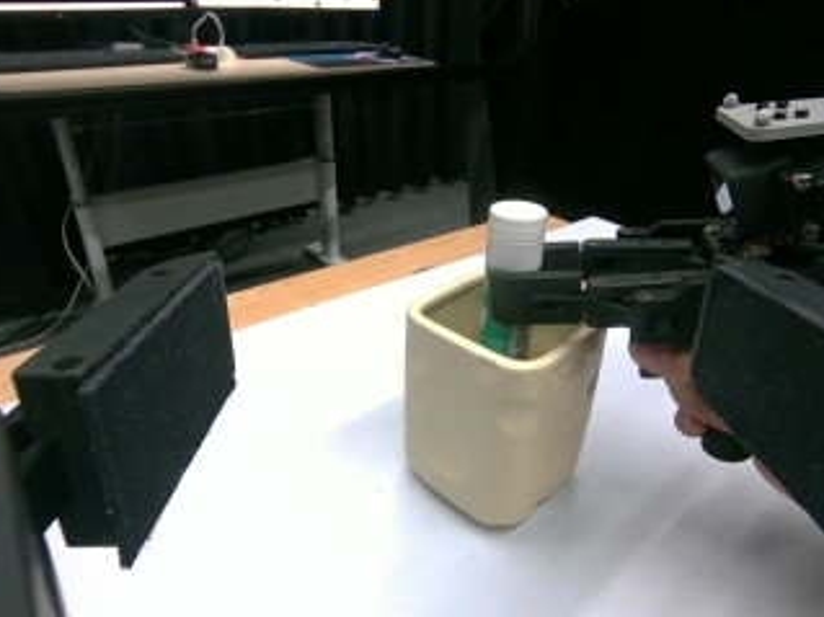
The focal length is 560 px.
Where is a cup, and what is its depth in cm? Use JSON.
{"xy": [497, 424], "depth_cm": 25.3}
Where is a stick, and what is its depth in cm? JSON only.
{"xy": [515, 249], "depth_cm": 25.9}
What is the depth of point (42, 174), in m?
1.78
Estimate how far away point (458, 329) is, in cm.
31.7
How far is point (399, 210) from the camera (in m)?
2.58
